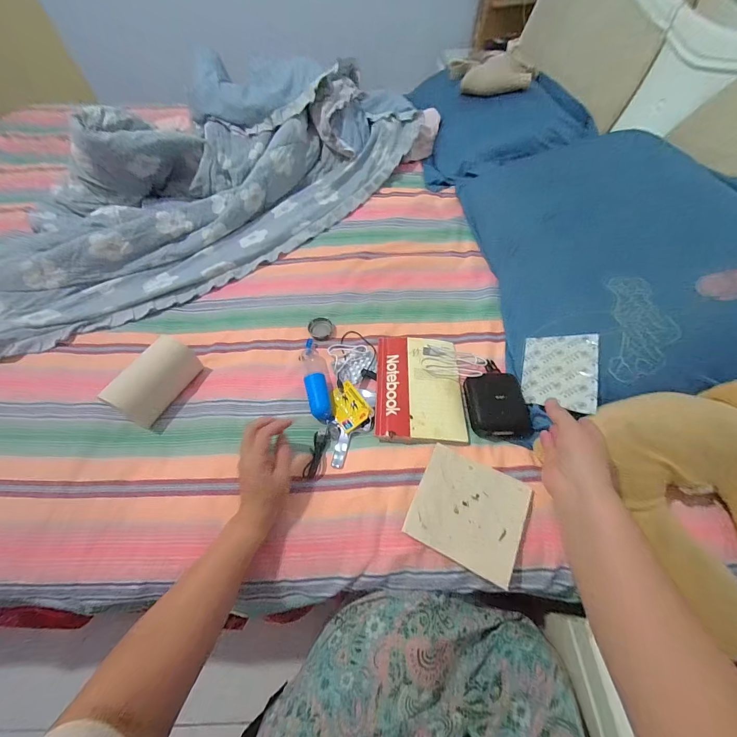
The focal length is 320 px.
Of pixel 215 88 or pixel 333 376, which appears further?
pixel 215 88

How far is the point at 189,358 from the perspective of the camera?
0.55 m

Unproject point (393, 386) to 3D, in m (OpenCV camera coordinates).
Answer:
(0.041, 0.030, 0.521)

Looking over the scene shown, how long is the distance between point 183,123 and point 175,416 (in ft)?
3.62

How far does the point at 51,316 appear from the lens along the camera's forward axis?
61.9cm

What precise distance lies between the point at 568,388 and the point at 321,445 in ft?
1.23

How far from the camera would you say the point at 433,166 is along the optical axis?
3.033ft

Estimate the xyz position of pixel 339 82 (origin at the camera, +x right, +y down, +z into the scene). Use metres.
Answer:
(-0.077, -0.761, 0.845)

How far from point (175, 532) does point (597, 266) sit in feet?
2.52

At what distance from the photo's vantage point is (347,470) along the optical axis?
462mm

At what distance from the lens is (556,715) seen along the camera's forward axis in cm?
36.4

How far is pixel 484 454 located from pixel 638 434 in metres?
0.19

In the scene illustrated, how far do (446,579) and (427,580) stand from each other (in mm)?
24

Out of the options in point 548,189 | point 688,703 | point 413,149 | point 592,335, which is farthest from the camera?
point 413,149

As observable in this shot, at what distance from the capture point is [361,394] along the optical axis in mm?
519

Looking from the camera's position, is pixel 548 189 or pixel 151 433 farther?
pixel 548 189

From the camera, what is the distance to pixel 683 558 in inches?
14.03

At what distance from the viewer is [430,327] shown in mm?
619

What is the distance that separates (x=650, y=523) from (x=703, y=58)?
3.051 feet

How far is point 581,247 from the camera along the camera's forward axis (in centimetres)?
57.3

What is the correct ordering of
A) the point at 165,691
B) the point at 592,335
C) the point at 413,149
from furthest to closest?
the point at 413,149 > the point at 592,335 > the point at 165,691

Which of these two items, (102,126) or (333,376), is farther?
(102,126)

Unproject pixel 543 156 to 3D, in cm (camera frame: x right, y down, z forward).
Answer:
(44.5, -53.9, 80.9)
